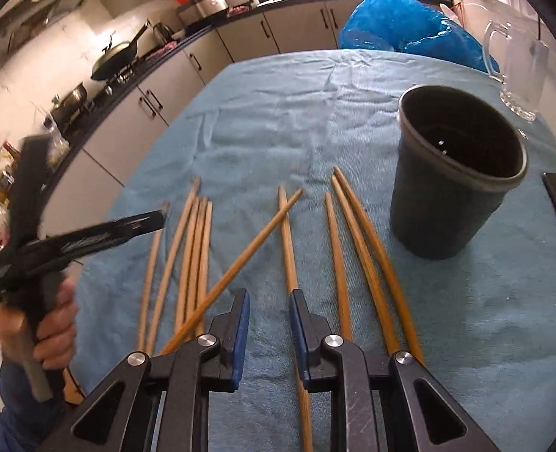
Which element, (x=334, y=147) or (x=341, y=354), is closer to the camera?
(x=341, y=354)

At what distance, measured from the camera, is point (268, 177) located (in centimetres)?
23.7

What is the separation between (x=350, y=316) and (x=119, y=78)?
1.34 m

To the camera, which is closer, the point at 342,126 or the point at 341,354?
the point at 341,354

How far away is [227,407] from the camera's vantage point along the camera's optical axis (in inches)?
5.32

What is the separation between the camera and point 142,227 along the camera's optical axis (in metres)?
0.18

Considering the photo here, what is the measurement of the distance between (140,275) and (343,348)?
232 mm

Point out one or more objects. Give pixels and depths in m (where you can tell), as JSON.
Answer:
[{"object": "blue plastic bag", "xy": [404, 26]}, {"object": "blue towel", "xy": [272, 117], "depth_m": 0.292}, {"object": "dark cylindrical holder", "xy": [453, 185], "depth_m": 0.084}, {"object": "clear glass mug", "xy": [518, 75]}]

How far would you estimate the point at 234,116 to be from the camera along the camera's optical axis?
1.057 feet

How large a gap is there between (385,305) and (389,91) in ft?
0.92

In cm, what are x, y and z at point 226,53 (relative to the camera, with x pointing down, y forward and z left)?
(-119.0, 125.0, 33.2)

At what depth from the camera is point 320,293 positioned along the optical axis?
0.17 metres

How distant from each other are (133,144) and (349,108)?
979 millimetres

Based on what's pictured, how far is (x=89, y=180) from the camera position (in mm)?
698

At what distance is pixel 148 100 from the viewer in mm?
866

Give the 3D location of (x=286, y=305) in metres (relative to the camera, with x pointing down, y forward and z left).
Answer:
(0.060, 0.168, -0.007)

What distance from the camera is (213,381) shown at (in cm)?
6.1

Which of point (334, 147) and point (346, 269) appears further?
point (334, 147)
